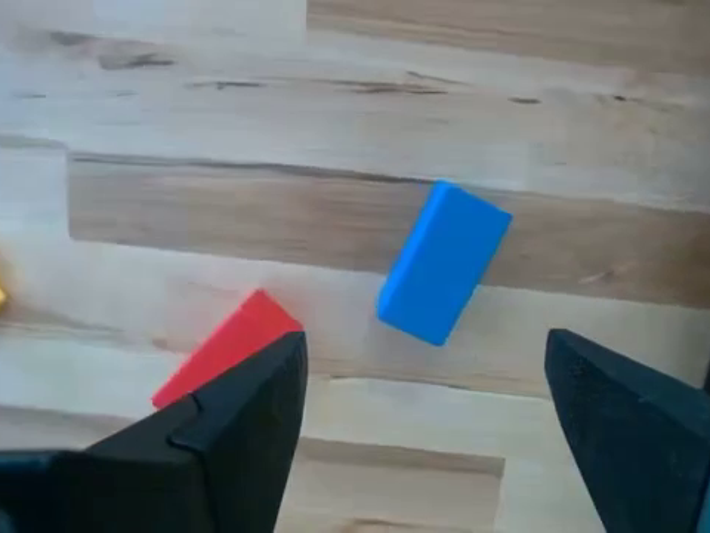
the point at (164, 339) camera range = 23.7 centimeters
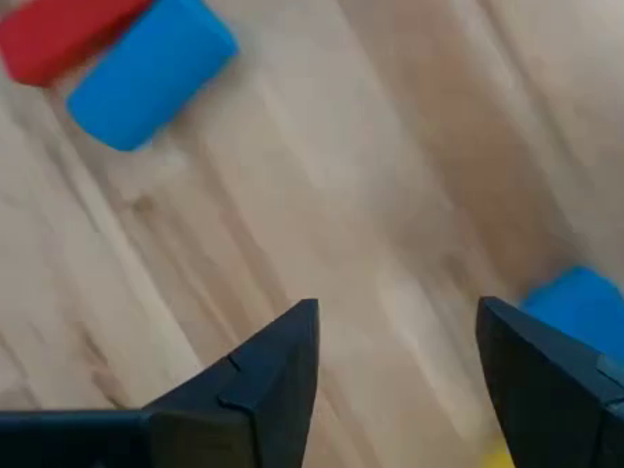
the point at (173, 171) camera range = 20.2 centimeters
